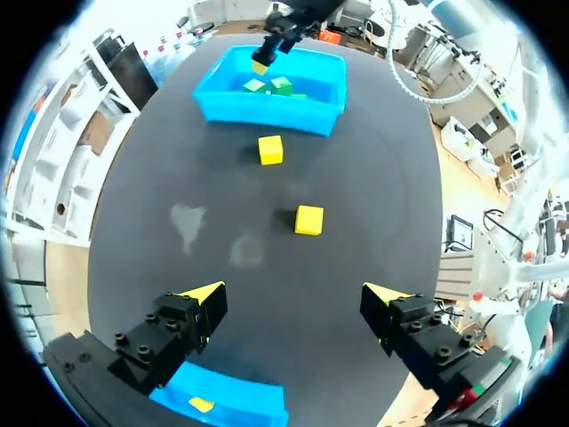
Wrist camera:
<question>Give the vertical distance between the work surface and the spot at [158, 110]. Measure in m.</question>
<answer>~0.000 m.</answer>
